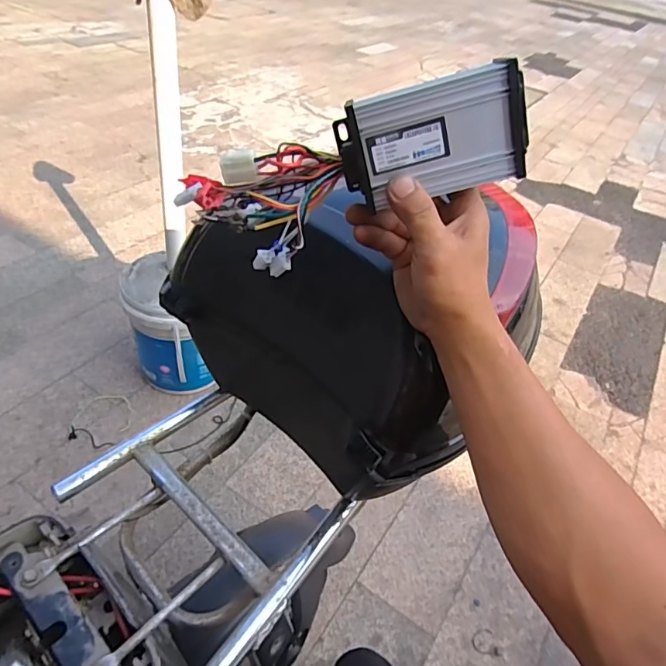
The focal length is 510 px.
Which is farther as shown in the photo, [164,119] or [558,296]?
[558,296]

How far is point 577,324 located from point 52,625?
1.882m

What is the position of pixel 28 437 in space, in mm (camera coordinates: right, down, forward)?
(-783, 270, 1306)

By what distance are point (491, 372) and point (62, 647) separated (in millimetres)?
425

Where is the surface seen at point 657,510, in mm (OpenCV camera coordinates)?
(866, 475, 1359)

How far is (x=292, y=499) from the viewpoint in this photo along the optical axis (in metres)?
1.265

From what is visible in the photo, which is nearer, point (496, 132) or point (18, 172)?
point (496, 132)

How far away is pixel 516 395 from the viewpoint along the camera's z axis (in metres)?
0.333

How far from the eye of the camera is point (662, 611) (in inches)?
10.81

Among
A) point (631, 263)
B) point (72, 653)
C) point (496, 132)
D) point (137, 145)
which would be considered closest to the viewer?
point (496, 132)

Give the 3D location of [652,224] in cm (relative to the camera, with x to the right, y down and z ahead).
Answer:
(154.4, -52.6, 245.7)

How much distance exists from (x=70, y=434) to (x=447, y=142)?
4.315 feet

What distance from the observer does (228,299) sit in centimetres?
48.9

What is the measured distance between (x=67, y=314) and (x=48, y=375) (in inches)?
10.76

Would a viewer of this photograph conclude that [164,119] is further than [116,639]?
Yes

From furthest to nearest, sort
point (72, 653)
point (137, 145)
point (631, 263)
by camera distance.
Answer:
1. point (137, 145)
2. point (631, 263)
3. point (72, 653)

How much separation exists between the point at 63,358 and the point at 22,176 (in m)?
1.170

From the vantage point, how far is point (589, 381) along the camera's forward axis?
1674 millimetres

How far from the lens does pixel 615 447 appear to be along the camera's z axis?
148.0 cm

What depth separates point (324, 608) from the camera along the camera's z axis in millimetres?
1078

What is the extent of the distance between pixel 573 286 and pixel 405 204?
197.7cm

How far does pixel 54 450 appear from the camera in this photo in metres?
1.284

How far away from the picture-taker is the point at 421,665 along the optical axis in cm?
102.5
